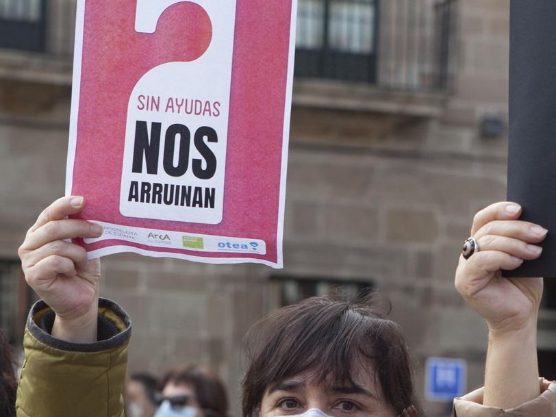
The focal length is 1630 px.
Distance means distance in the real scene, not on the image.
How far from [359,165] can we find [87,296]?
13.3 m

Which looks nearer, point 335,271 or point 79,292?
point 79,292

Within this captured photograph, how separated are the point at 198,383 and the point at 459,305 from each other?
9439 millimetres

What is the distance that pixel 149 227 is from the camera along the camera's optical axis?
2.79 m

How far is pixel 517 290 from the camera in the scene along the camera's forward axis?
2457 mm

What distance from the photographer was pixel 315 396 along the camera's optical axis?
2.97m

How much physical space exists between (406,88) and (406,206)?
45.9 inches

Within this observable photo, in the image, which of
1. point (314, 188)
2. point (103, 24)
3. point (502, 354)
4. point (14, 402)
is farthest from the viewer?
point (314, 188)

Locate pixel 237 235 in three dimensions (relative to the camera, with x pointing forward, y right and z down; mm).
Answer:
(2843, -71, 48)

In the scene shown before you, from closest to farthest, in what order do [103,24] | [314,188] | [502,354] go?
1. [502,354]
2. [103,24]
3. [314,188]

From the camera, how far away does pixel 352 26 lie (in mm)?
15979

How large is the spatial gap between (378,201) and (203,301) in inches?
81.3

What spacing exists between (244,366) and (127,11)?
3.37 feet

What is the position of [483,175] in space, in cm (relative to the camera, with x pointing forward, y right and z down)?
(1632, 206, -33)

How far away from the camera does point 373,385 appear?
9.88 feet

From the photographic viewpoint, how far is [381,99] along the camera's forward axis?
15641 mm

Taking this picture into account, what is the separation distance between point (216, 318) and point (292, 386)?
40.7 ft

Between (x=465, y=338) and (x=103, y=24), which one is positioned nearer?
(x=103, y=24)

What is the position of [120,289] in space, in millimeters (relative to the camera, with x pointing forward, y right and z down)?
(14970, -1438, 741)

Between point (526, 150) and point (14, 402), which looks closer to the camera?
point (526, 150)

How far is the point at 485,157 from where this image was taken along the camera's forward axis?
643 inches

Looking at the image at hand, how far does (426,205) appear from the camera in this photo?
16.1 meters

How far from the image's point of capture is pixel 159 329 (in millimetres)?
15131
